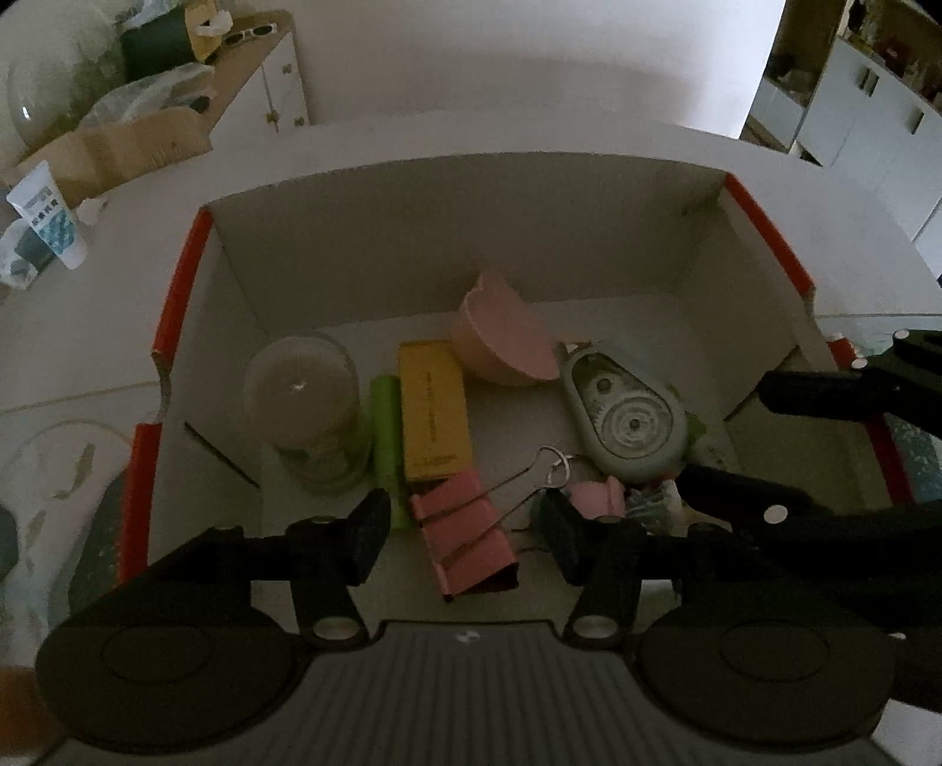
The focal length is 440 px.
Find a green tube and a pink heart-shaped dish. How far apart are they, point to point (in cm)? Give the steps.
Green tube: pixel (385, 436), depth ≈ 20.6 cm
Pink heart-shaped dish: pixel (500, 342), depth ≈ 20.9 cm
Gap across the image ≈ 7.1 cm
Depth gap = 20.9 - 20.6 = 0.3 cm
Total distance = √(gap across the image² + depth gap²) = √(7.1² + 0.3²) = 7.1 cm
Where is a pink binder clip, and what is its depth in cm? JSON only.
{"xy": [465, 530], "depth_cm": 17.1}
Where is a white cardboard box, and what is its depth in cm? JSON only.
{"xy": [247, 306], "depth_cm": 21.2}
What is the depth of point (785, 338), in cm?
17.0
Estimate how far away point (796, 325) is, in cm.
16.1
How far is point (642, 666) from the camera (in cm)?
4.5
